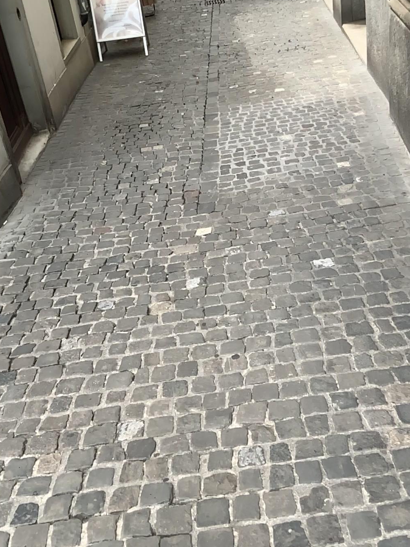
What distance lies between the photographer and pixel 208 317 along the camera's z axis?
115 inches

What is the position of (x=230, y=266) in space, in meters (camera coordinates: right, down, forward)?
(0.13, -0.04, 3.32)

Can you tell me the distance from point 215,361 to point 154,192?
2.02 metres

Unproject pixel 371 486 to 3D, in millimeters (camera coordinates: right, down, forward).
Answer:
(491, 626, 1948)

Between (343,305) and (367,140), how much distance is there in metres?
2.21

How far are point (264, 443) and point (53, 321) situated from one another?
133cm

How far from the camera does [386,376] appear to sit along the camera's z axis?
2.38 m

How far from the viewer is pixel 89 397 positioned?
100 inches

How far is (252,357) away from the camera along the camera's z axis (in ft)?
8.54

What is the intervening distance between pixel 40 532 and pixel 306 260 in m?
1.80

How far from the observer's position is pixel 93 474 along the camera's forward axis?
217 centimetres

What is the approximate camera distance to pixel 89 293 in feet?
10.8

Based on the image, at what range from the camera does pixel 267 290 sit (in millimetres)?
3044

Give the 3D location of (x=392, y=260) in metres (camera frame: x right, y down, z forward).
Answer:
(0.91, -0.06, 3.12)

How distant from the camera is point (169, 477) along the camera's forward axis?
2114 millimetres

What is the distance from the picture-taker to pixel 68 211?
4301 mm

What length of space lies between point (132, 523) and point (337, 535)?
0.59m
